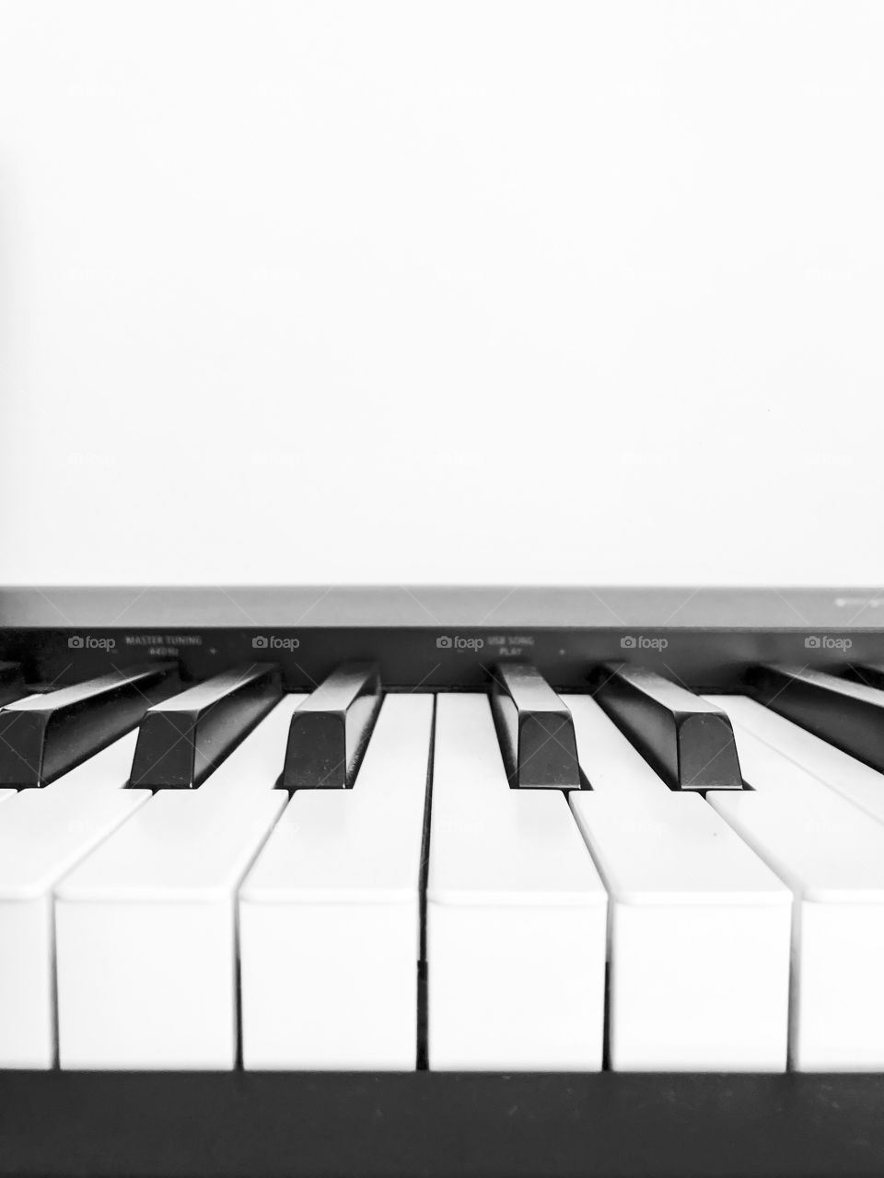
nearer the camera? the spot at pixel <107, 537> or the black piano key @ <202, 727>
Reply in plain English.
The black piano key @ <202, 727> is in front.
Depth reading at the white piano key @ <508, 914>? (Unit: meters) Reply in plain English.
Roughly 0.120 meters.
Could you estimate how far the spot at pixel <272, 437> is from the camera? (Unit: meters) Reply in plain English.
Around 0.222 meters.
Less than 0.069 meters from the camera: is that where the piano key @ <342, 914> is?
no
